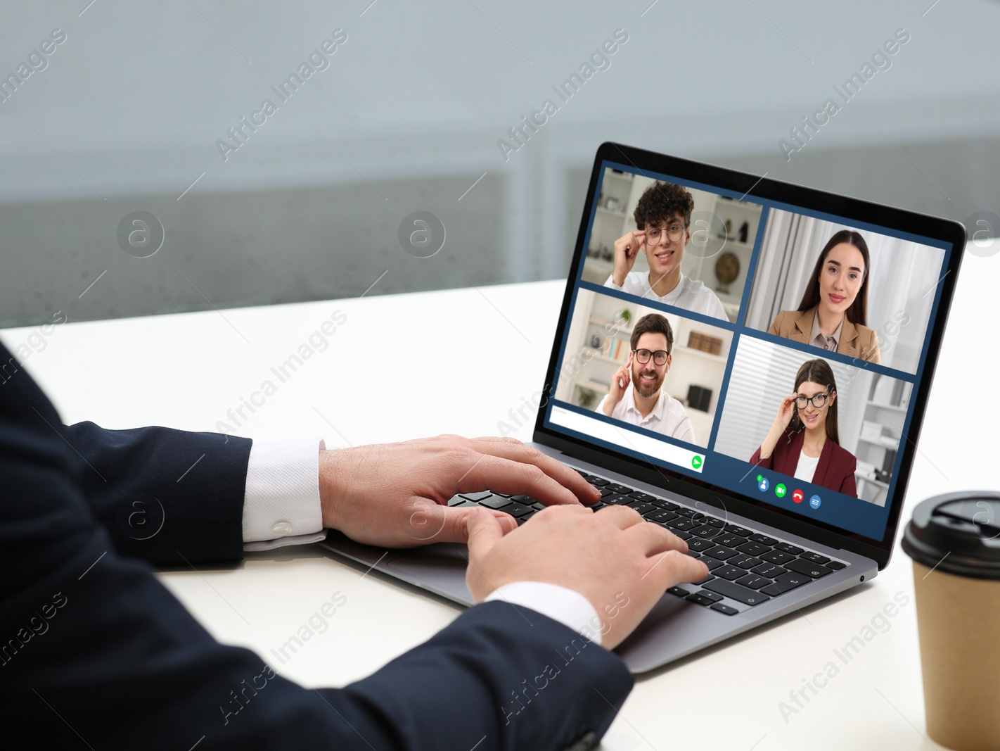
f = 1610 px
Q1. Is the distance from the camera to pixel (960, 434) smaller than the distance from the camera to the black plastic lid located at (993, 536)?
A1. no

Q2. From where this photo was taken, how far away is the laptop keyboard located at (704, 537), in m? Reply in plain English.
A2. Looking through the camera, the laptop keyboard located at (704, 537) is about 0.991 m away.

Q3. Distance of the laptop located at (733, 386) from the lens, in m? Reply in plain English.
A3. The laptop located at (733, 386) is at a depth of 1.026 m.

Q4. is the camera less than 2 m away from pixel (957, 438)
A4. yes

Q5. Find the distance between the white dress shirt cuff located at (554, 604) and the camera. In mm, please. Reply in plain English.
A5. In camera coordinates, the white dress shirt cuff located at (554, 604) has a depth of 840 mm.

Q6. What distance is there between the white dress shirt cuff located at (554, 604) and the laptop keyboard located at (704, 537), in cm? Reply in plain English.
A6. The vector from the white dress shirt cuff located at (554, 604) to the laptop keyboard located at (704, 537) has a length of 17.8 cm.

